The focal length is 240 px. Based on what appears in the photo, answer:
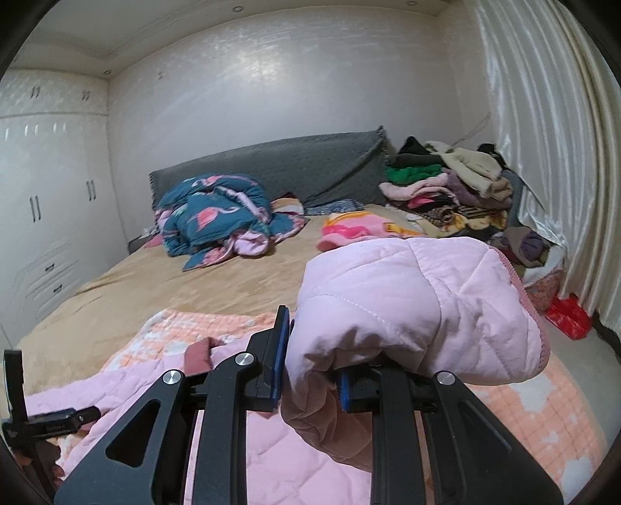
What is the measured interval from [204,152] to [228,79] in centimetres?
75.8

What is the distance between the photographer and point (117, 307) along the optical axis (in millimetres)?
712

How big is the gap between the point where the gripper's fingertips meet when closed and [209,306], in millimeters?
636

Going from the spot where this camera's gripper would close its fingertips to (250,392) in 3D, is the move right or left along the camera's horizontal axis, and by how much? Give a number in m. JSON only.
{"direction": "left", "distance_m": 0.019}

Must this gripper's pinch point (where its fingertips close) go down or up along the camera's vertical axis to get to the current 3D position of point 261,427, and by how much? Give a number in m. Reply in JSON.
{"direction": "down", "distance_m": 0.214}

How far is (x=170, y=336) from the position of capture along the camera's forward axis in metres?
0.53

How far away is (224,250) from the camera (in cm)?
106.0

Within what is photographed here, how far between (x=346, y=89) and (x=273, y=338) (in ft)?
7.37

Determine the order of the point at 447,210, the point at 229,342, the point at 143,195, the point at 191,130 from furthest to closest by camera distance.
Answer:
the point at 143,195 → the point at 191,130 → the point at 447,210 → the point at 229,342

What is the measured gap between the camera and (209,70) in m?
1.66

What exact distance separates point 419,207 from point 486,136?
0.98m

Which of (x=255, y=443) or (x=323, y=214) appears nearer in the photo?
(x=255, y=443)

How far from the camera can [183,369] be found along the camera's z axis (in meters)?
0.37

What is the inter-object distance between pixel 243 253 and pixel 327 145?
1.23 metres

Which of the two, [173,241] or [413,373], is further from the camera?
[173,241]

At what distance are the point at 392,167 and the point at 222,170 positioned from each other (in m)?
1.38

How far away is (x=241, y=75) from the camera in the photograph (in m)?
1.70

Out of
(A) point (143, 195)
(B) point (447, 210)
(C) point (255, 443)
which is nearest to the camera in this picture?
(C) point (255, 443)

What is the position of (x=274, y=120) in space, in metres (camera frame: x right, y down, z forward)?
(-0.308, -1.186, 1.854)

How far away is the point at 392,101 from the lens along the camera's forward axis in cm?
172.8

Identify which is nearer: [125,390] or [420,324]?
[420,324]

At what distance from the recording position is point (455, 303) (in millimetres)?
83

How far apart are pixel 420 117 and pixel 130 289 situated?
8.175 feet

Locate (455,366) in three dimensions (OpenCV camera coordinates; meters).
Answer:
(0.059, 0.044, 0.074)

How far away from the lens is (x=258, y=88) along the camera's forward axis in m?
1.75

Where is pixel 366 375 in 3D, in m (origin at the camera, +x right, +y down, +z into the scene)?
(0.019, 0.040, 0.071)

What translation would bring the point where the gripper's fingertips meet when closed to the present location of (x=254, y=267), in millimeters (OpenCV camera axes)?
(-220, 13, 804)
